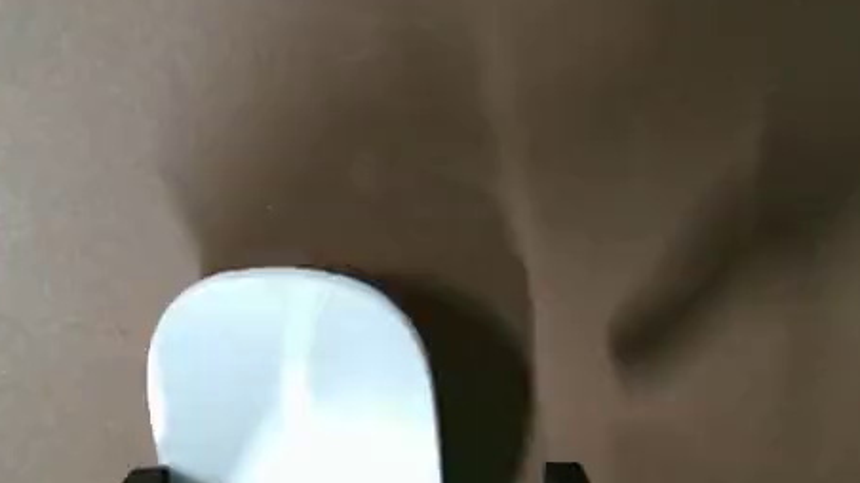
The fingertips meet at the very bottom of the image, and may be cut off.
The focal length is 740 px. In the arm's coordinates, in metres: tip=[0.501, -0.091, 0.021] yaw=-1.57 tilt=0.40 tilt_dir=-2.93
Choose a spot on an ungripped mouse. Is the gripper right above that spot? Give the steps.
Ungripped mouse: at (299, 417)
Where the gripper would land: (363, 479)
Offset right in the image ≈ -0.012 m
Offset up in the image ≈ 0.023 m
Image right, in the arm's axes = (cos(yaw), sin(yaw)) = (cos(-1.57), sin(-1.57)) = (0.001, -1.000)
Image up, in the arm's axes = (-sin(yaw), cos(yaw)) = (1.000, 0.001)
Move = offset right × image right + offset up × image up = -0.012 × (0.001, -1.000) + 0.023 × (1.000, 0.001) = (0.023, 0.012) m
Target = tip + move = (0.501, -0.091) + (0.023, 0.012) = (0.524, -0.079) m
Distance to move = √(0.023² + 0.012²) = 0.026 m
Lined up (within 0.02 m)? 0.026 ≥ 0.02, so no
